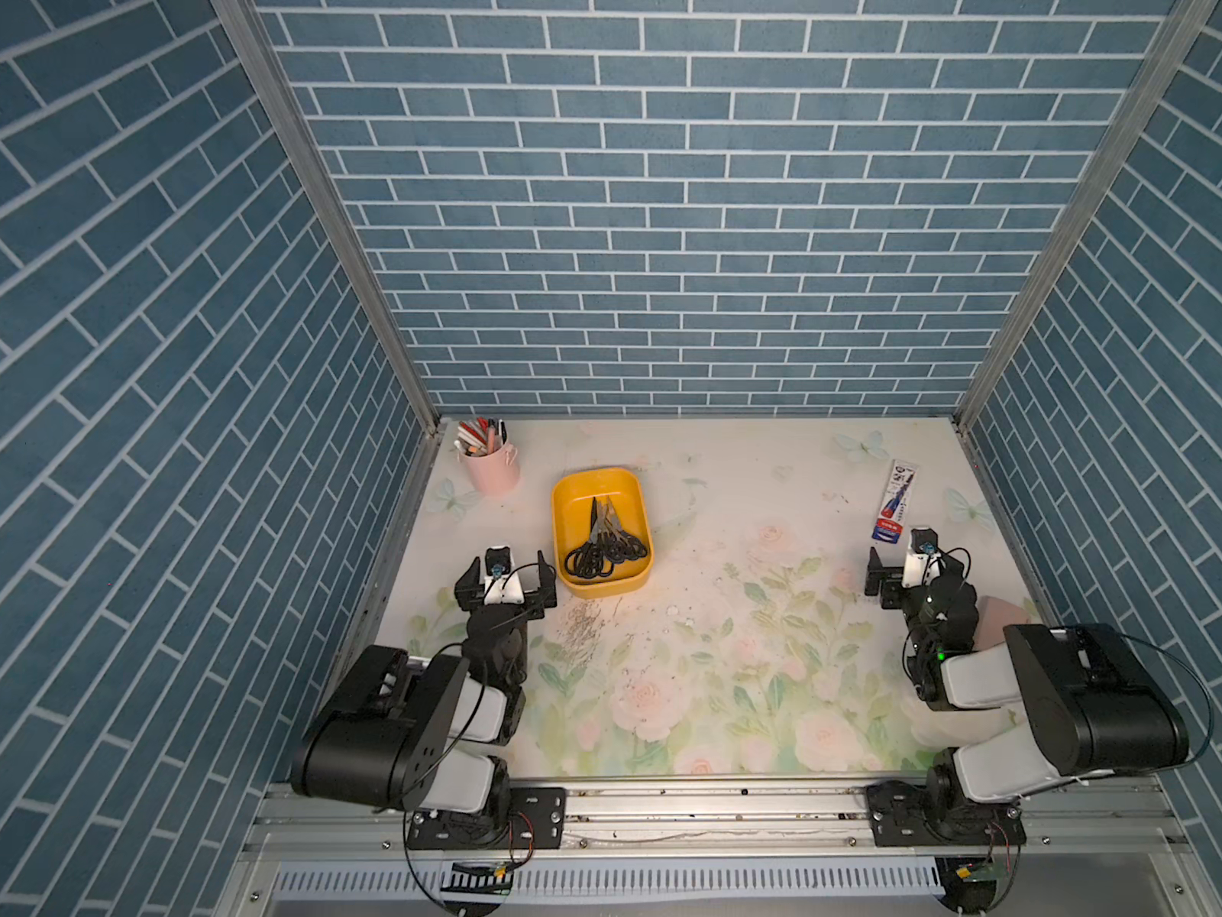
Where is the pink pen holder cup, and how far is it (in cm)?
(493, 472), 106.3 cm
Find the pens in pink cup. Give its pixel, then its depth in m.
(481, 436), 1.063 m
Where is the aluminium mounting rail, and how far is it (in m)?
(1095, 814), 0.776 m
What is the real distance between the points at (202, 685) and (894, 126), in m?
1.168
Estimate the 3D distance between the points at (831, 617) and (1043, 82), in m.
0.844
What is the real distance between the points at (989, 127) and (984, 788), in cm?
88.5
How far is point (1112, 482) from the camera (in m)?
0.857
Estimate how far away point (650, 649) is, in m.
0.905
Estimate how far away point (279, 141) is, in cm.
80.4
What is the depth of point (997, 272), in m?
1.009
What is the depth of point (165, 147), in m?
0.619
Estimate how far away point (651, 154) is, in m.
0.850
